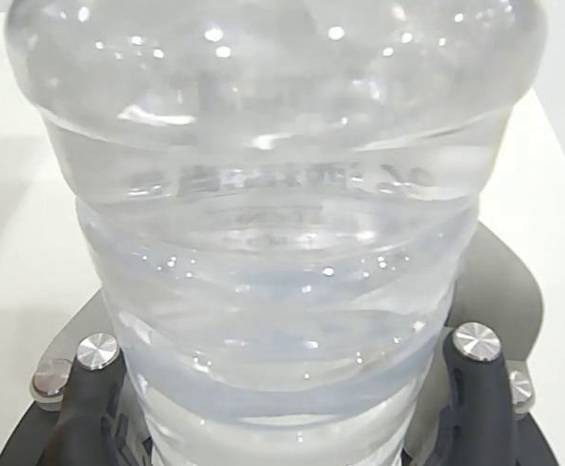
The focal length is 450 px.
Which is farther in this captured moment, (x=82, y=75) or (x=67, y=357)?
(x=67, y=357)

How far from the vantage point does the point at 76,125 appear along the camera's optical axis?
0.06 meters

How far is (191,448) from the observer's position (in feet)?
0.30

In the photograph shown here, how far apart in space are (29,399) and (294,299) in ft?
0.51

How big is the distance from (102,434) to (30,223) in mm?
176

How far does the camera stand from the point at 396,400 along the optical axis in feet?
0.28

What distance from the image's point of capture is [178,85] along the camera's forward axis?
5.6cm

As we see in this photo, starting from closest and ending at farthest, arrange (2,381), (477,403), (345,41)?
(345,41)
(477,403)
(2,381)

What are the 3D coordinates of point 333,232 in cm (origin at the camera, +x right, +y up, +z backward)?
(0.7, -0.1, -6.7)

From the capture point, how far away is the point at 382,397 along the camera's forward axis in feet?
0.28

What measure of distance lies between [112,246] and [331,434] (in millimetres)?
52

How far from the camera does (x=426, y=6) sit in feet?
0.18

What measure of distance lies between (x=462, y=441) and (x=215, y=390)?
0.04m

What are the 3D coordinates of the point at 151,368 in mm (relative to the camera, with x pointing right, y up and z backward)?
(-24, -26, -85)

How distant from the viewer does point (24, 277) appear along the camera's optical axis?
0.20m

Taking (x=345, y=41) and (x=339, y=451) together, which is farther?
(x=339, y=451)

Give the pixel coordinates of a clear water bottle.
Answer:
(279, 127)

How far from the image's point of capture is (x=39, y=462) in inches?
3.11
